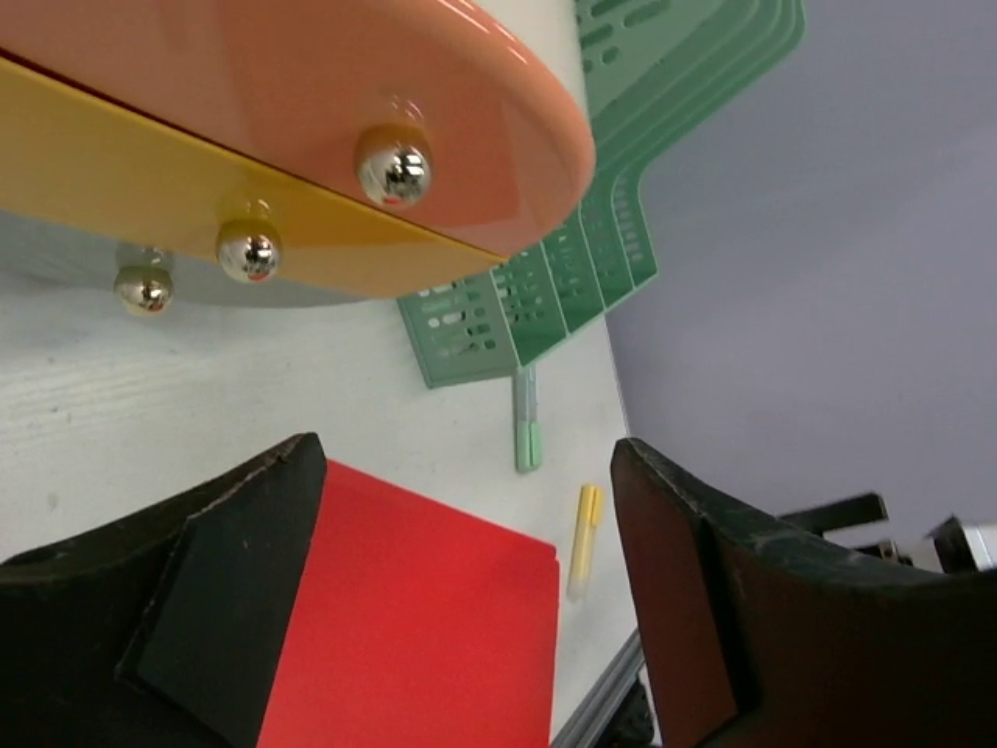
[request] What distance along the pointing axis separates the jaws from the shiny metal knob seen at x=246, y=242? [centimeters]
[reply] 8.7 cm from the fingertips.
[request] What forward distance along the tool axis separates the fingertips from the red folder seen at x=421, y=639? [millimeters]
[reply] 50 mm along the approach axis.
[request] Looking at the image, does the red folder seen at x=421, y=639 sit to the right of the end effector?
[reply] no
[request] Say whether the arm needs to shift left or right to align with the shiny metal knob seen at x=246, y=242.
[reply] For the shiny metal knob seen at x=246, y=242, it's left.
